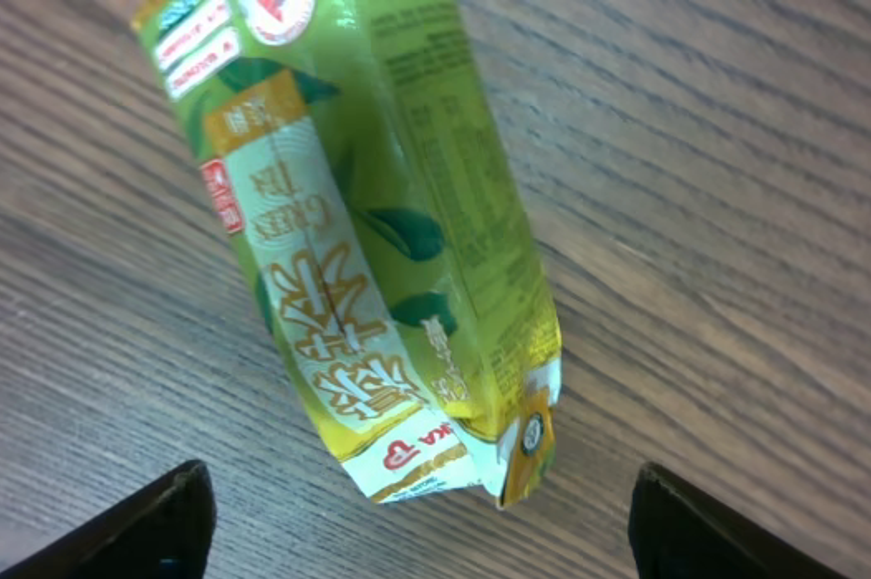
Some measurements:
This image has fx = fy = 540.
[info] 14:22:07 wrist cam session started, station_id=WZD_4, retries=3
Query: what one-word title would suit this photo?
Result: packaging
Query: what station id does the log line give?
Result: the station id is WZD_4.
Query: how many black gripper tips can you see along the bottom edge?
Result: there are two of them, one on each side.
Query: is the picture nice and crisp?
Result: no, it's a bit soft and the small print is hard to read.
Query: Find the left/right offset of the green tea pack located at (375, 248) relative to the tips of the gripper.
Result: Left: 0.8 cm.
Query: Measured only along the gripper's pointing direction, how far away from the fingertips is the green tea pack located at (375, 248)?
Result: 2.0 cm.
